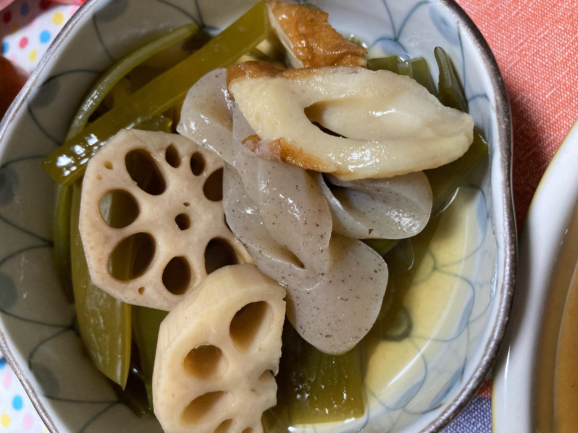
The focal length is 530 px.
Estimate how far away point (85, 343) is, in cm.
14.2
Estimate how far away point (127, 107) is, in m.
0.140
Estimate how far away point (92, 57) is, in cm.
14.0
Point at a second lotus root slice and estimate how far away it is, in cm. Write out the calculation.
Location: (154, 217)
Edges: (145, 131), (164, 309)
Size in the image = √((164 − 145)² + (309 − 131)²) = 179 px
Real size ≈ 4.6 cm
Distance = focal length × real size / size in the image = 530 × 4.6 / 179 = 13.6 cm
